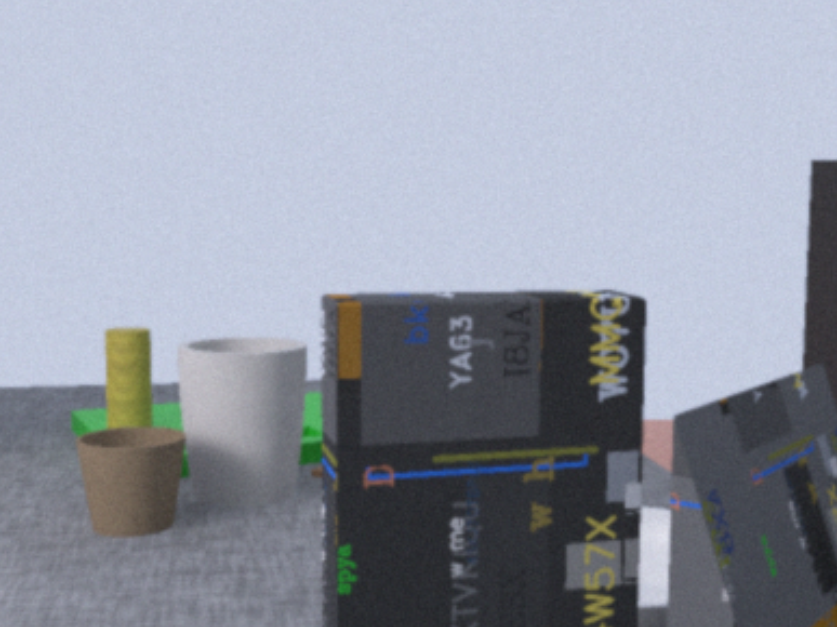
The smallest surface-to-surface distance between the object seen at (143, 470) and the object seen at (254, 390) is 1.7 cm.
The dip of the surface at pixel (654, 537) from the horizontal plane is 65°.
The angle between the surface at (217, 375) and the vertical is 2°.
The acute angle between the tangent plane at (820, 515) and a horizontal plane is 69°.
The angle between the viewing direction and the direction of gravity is 84°.
